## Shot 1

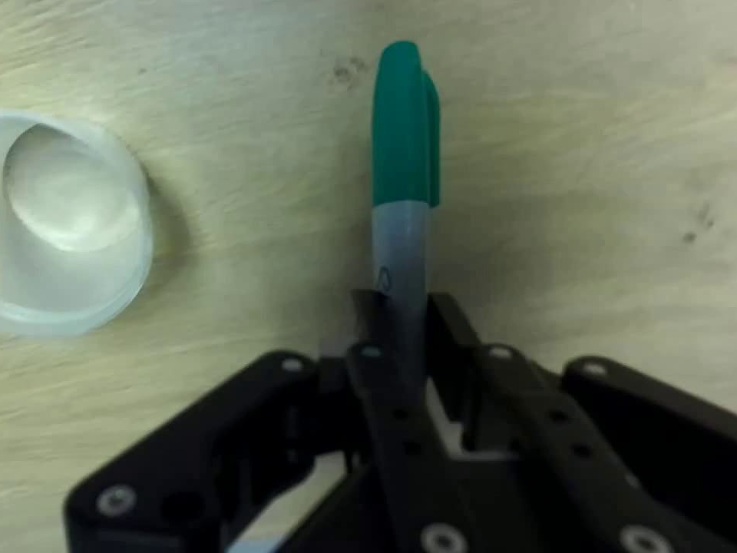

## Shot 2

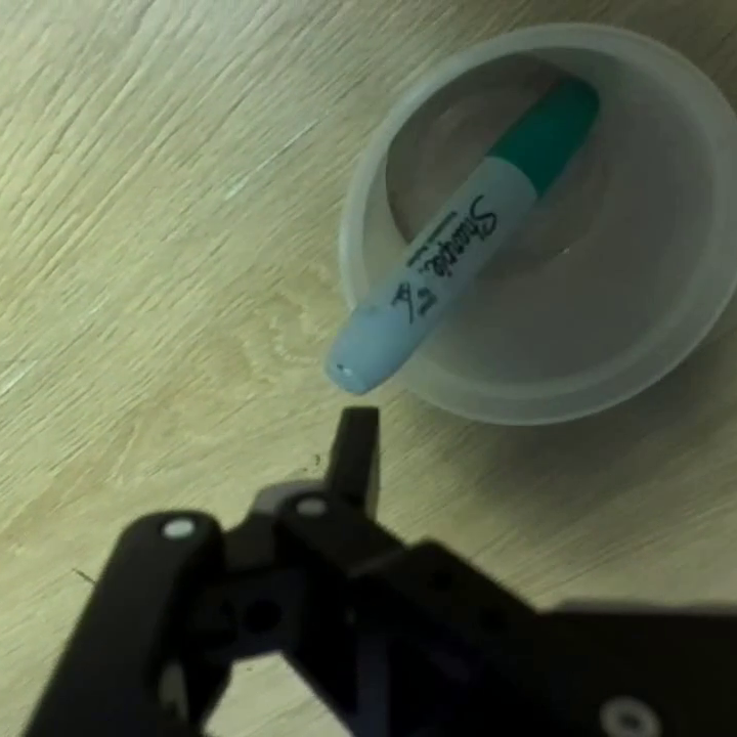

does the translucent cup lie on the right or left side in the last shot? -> Right
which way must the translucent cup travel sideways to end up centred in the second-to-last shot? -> Right
